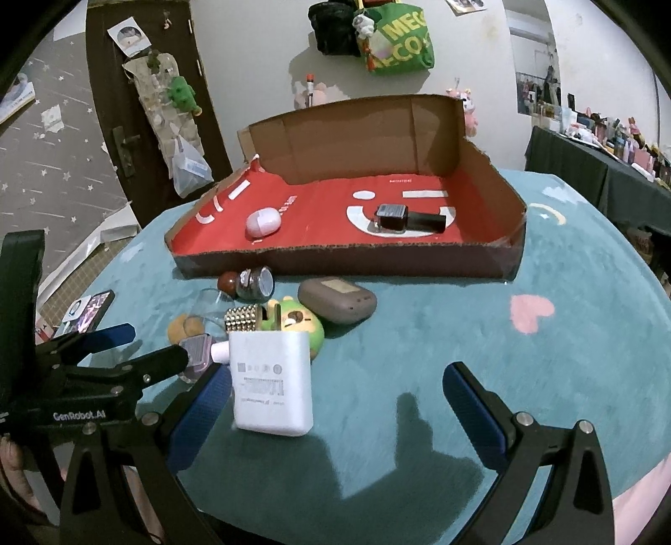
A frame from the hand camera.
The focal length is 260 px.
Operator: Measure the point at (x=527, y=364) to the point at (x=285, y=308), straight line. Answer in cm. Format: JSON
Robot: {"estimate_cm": 17.1}
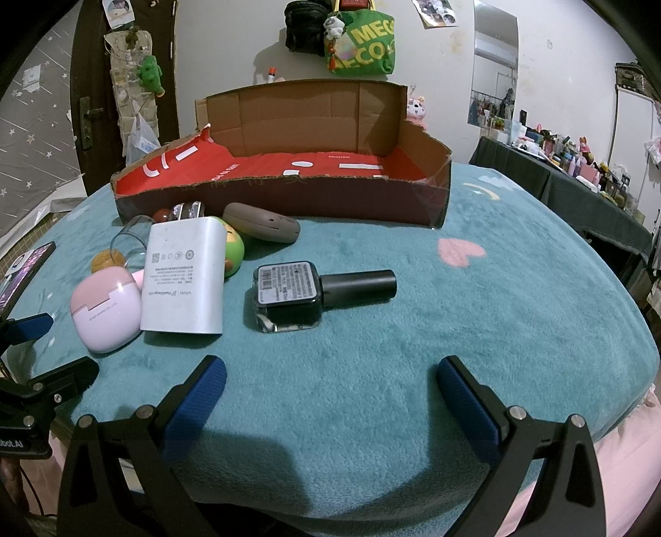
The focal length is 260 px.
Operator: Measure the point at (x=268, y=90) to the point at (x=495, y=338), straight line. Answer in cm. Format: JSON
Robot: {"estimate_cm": 46.8}
